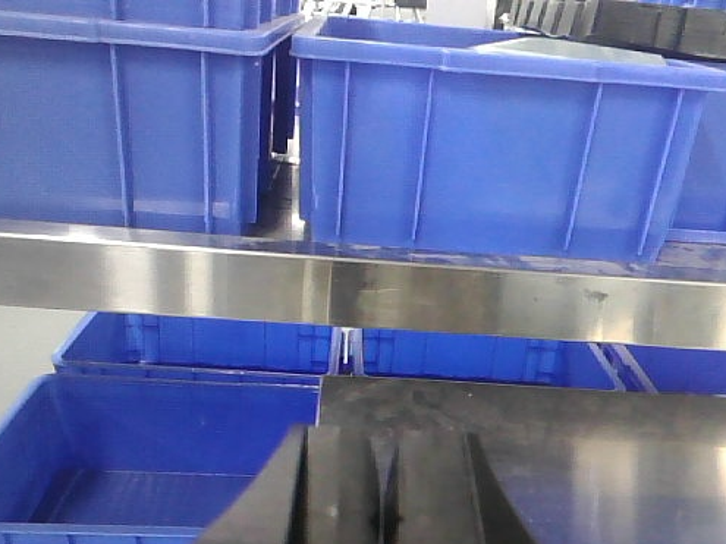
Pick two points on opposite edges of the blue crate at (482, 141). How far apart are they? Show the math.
Actual span ≈ 32.0 cm
Edges: (300, 127), (686, 157)
Apparent span = √((686 - 300)² + (157 - 127)²) = 387 px
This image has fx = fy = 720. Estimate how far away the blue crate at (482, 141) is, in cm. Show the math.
Distance = focal length × actual span / apparent span = 720 × 32.0 / 387 = 59.5 cm
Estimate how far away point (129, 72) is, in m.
0.551
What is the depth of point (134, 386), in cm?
106.3
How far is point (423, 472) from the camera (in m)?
0.102
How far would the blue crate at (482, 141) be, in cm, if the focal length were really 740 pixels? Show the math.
Distance = focal length × actual span / apparent span = 740 × 32.0 / 387 = 61.2 cm
